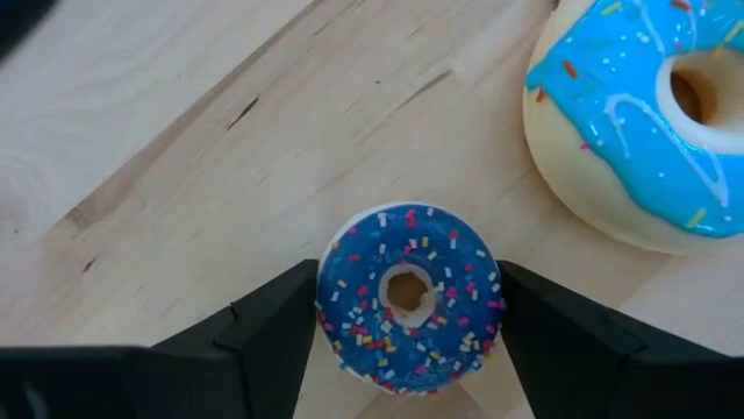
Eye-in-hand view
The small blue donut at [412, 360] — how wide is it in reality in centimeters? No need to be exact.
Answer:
Edge to edge, the small blue donut at [412, 360] spans 4 cm.
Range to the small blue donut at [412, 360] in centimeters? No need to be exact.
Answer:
The small blue donut at [412, 360] appears at a camera distance of 9 cm.
